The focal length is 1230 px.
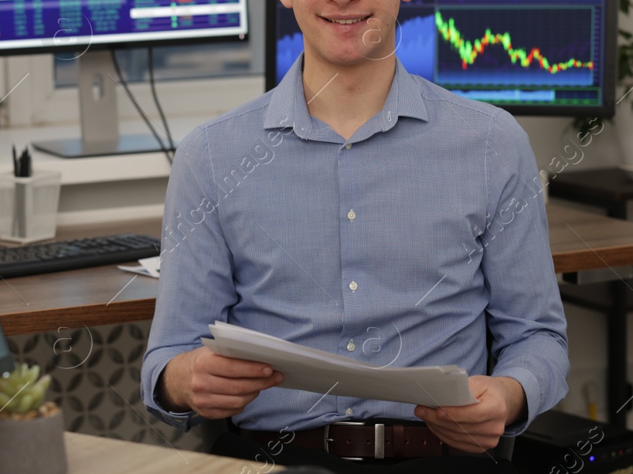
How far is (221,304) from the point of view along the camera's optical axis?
5.76 ft

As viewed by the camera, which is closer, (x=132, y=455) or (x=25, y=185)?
(x=132, y=455)

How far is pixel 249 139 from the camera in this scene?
70.2 inches

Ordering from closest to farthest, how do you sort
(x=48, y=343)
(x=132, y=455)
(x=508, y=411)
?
(x=132, y=455)
(x=508, y=411)
(x=48, y=343)

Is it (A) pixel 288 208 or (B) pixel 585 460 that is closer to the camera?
(A) pixel 288 208

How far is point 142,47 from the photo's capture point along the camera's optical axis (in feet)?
8.56

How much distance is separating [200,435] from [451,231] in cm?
45

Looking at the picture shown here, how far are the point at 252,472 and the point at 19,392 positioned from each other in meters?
0.25

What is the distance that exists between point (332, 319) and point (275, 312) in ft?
0.28

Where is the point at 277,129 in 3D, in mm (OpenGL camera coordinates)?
(-56, 156, -1781)

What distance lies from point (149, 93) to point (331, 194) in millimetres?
1359

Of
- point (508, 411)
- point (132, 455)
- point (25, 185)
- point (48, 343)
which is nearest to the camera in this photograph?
point (132, 455)

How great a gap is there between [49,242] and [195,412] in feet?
2.73

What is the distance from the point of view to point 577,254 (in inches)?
89.7

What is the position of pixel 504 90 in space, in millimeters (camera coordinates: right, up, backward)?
(396, 310, -2636)

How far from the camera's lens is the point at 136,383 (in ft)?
9.51

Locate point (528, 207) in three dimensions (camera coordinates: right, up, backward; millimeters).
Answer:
(297, 43, -1765)

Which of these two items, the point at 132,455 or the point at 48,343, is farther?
the point at 48,343

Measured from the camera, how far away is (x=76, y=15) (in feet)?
8.33

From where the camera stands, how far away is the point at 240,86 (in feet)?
10.2

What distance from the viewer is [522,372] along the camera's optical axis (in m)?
1.66

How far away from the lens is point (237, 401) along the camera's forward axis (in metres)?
1.48

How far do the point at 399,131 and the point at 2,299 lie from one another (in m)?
0.70
